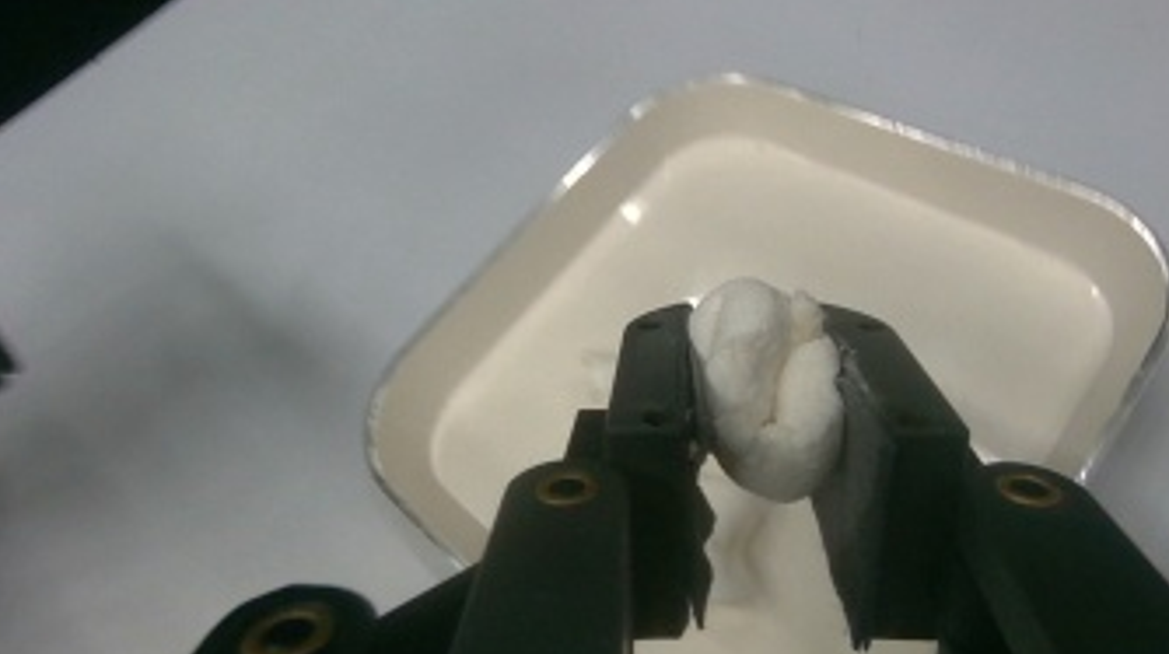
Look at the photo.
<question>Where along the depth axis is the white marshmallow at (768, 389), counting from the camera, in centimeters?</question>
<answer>9.4 centimeters</answer>
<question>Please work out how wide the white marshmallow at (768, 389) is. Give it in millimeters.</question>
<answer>16 millimeters</answer>
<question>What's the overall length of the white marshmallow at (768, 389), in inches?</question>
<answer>1.1 inches</answer>
